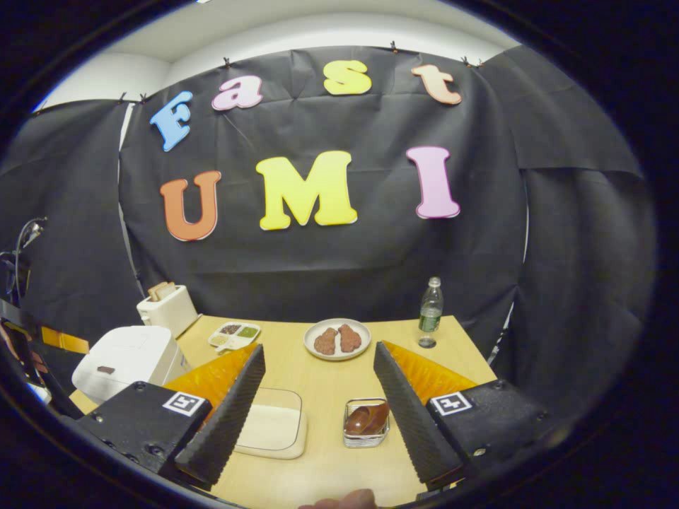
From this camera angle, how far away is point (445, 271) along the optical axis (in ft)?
2.743

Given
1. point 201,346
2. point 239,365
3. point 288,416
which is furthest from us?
point 201,346

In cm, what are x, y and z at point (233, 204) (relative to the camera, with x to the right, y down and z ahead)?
(-40.8, -22.4, 80.3)

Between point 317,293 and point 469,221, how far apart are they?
0.685 meters

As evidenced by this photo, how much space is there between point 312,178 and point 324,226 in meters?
0.214

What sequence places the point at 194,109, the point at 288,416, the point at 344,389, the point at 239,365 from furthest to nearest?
1. the point at 194,109
2. the point at 344,389
3. the point at 288,416
4. the point at 239,365

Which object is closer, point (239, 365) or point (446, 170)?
point (239, 365)

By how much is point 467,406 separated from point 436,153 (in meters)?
0.932

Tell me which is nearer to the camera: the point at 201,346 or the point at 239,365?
the point at 239,365

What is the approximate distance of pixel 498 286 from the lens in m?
0.829

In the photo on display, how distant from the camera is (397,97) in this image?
0.733 m

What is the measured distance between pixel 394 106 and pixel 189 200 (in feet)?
3.182

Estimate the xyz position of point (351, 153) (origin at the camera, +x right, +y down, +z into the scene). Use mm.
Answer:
(52, -437, 796)

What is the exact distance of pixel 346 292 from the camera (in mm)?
856

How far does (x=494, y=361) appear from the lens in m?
0.893

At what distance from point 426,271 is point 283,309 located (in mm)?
585

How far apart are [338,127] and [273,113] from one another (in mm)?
284

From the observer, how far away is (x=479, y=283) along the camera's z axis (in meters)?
0.836

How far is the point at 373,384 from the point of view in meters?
0.463

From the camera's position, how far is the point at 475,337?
0.892 meters

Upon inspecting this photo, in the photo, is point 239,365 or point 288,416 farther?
point 288,416

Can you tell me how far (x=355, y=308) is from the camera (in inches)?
34.16

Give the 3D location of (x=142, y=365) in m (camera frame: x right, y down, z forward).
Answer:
(-0.367, 0.242, 0.255)
